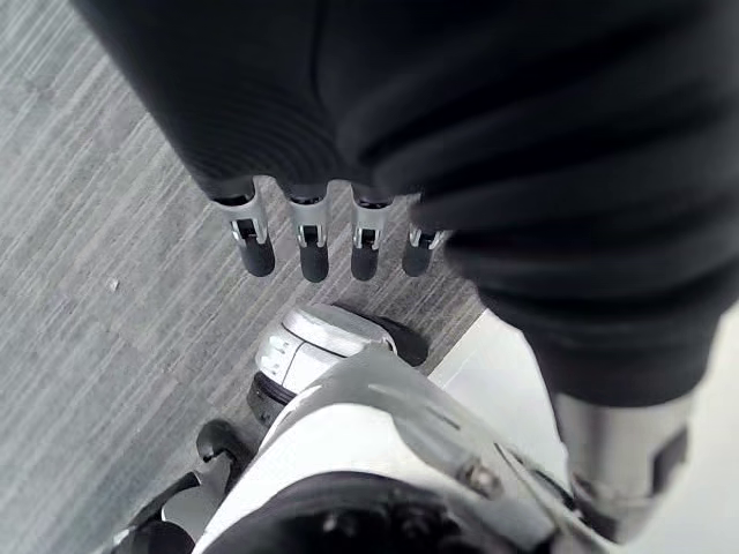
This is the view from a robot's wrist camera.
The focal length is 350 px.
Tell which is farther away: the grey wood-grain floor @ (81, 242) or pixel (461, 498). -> The grey wood-grain floor @ (81, 242)
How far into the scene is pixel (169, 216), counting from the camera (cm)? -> Around 53 cm
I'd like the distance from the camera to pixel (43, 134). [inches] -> Around 20 in
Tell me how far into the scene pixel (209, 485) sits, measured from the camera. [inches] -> Around 19 in
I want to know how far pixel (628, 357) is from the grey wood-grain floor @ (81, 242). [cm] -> Around 69 cm
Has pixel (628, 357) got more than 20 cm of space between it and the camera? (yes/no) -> No
